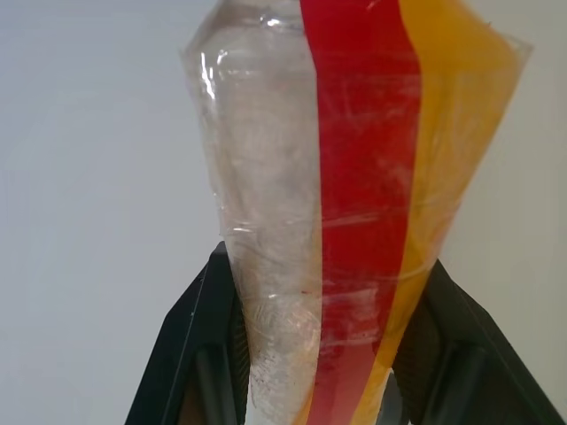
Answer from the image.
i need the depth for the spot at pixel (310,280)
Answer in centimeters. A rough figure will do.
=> 6 centimeters.
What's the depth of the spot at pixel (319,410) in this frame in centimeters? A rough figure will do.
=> 8 centimeters.
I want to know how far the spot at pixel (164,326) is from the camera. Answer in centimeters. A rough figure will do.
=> 7 centimeters.
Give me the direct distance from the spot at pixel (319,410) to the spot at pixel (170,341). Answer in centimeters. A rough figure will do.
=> 4 centimeters.
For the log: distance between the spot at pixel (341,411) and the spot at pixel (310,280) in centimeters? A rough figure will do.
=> 4 centimeters.
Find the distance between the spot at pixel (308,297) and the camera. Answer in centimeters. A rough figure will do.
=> 6 centimeters.
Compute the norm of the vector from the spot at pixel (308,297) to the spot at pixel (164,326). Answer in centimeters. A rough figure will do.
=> 3 centimeters.
